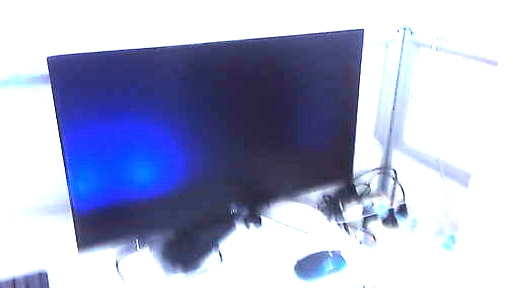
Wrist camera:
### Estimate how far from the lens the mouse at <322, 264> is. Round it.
80 centimetres

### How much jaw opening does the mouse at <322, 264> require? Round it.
5 centimetres

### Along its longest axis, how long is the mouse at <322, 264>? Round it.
10 centimetres

